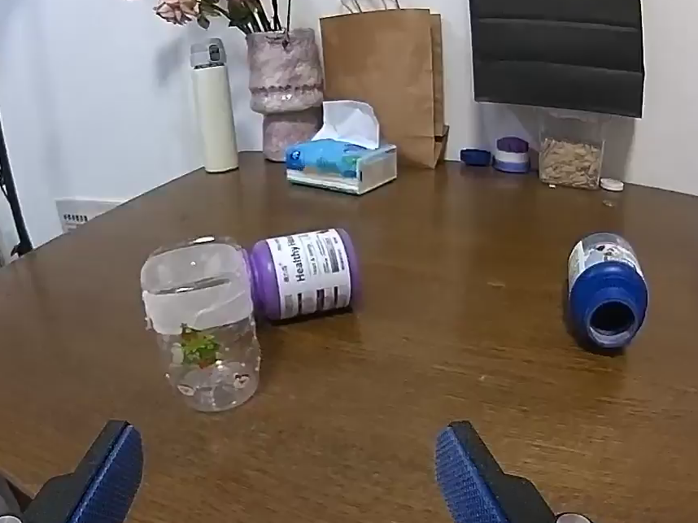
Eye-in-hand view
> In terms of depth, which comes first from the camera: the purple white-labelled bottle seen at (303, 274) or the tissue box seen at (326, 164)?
The purple white-labelled bottle is closest.
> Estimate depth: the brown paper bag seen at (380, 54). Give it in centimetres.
It's 74 cm away.
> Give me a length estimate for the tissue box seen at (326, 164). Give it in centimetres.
Maybe 16 cm.
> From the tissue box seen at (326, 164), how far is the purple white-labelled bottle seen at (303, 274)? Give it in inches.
Straight line: 14 in.
